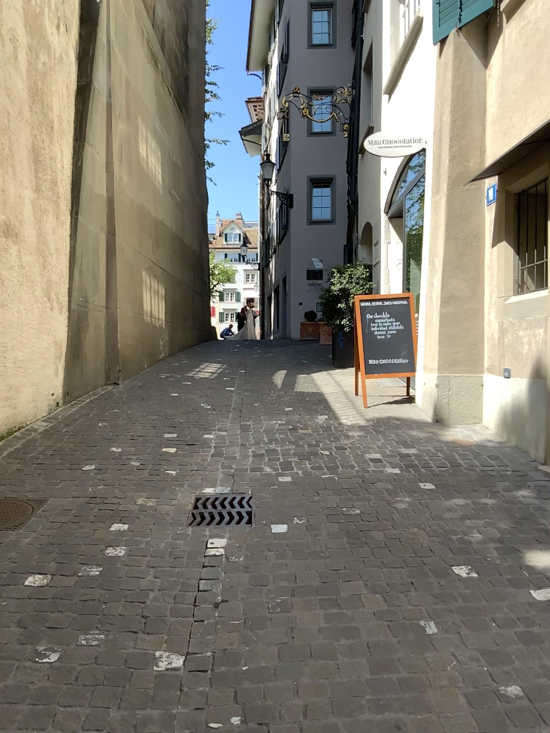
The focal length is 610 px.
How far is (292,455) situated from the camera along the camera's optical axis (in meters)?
4.68

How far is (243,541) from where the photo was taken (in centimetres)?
320

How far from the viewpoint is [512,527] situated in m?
3.28

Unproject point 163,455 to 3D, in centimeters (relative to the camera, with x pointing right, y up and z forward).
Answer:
(-86, -70, 467)

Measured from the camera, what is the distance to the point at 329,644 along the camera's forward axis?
2.30 meters

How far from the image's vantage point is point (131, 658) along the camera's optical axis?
222cm

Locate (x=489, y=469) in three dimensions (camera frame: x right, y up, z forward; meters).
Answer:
(1.49, -0.73, 4.25)

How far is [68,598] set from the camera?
8.48 ft

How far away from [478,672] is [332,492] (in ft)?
6.01

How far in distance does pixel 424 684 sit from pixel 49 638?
138 centimetres

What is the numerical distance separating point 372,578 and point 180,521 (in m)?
1.19

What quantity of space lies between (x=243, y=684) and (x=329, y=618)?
0.50 metres

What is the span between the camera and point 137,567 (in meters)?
2.88

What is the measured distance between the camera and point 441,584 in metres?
2.70

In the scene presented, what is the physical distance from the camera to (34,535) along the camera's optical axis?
10.5ft

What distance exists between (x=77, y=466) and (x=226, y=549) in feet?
5.69

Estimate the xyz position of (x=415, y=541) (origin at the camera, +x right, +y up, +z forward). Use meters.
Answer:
(0.72, -0.91, 3.15)
